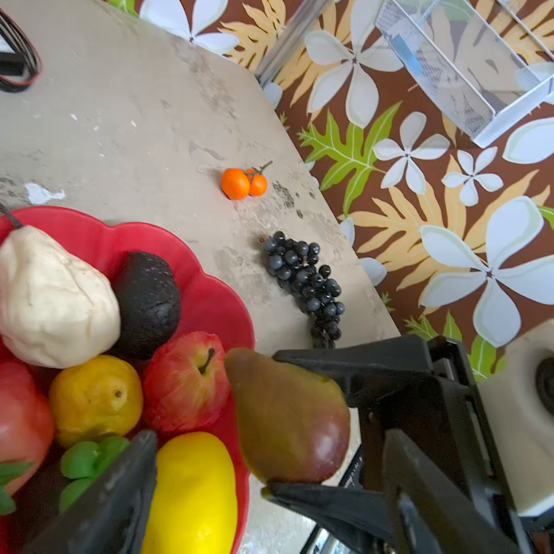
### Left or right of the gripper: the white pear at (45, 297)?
To bring the tool in line with the white pear at (45, 297), nudge it left.

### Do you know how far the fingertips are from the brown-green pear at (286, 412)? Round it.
The separation between the fingertips and the brown-green pear at (286, 412) measures 4 cm.

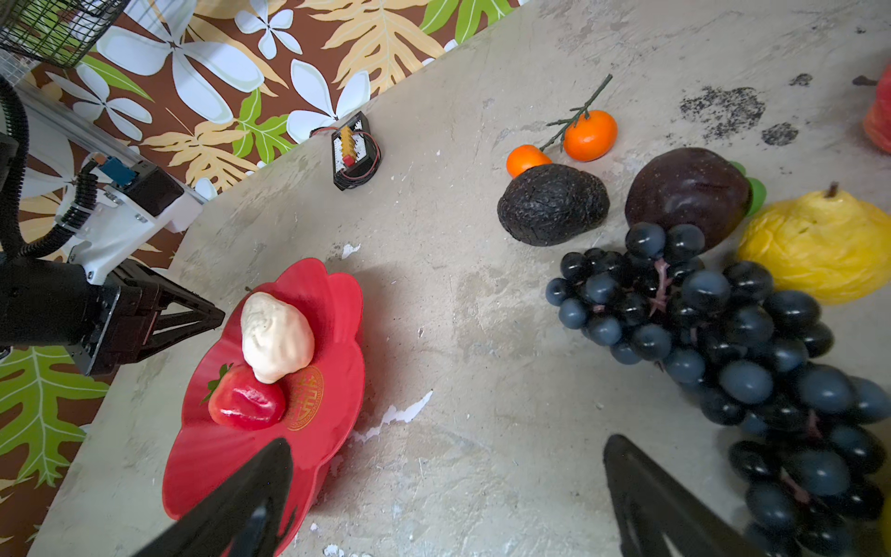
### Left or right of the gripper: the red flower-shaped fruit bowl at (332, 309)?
To bring the tool in line with the red flower-shaped fruit bowl at (332, 309), nudge it left.

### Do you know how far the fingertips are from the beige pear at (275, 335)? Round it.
The separation between the fingertips and the beige pear at (275, 335) measures 25 cm.

